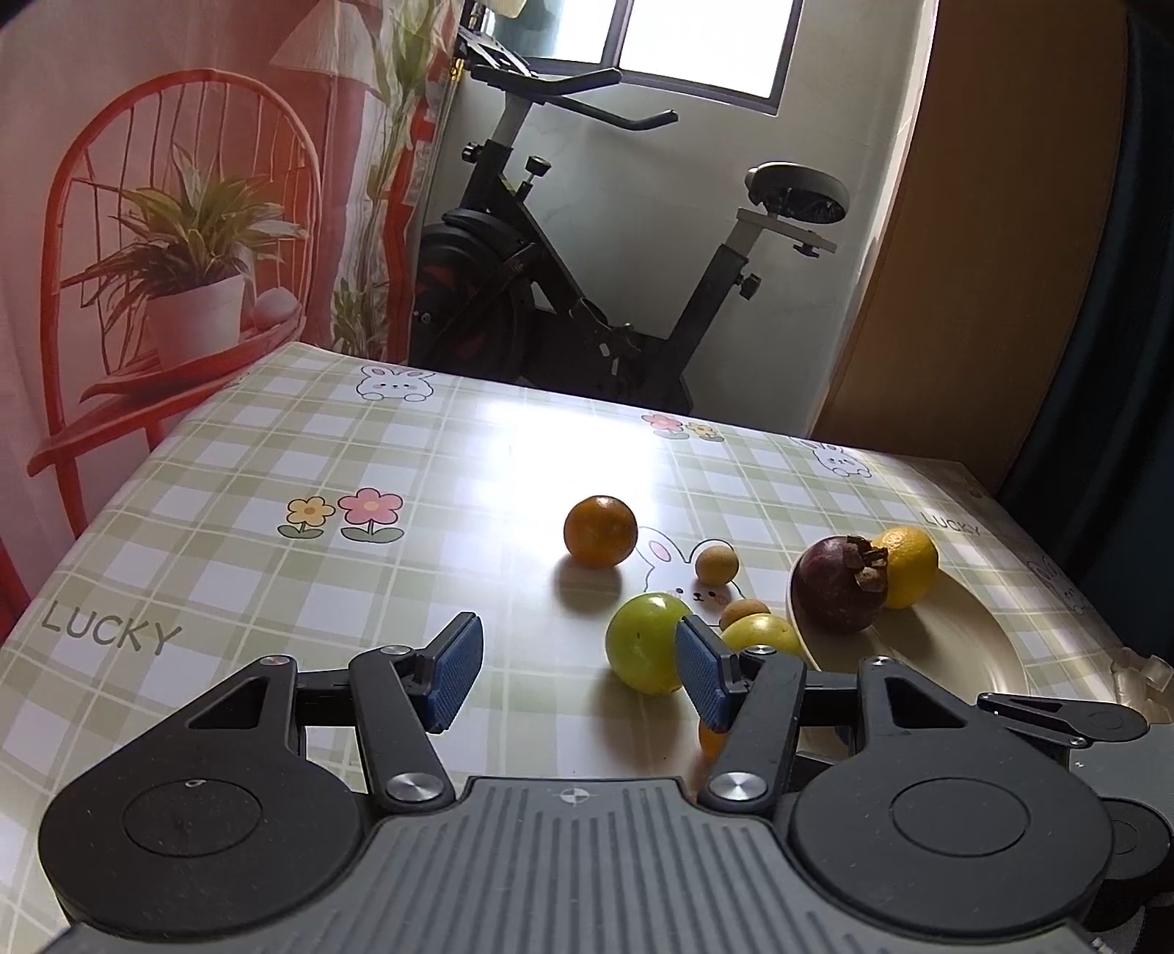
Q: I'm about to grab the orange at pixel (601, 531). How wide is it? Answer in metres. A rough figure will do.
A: 0.04
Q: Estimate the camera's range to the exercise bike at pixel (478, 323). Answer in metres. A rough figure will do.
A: 1.23
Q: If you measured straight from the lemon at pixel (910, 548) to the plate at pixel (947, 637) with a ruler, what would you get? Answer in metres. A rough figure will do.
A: 0.08
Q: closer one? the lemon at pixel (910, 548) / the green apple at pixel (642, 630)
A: green apple
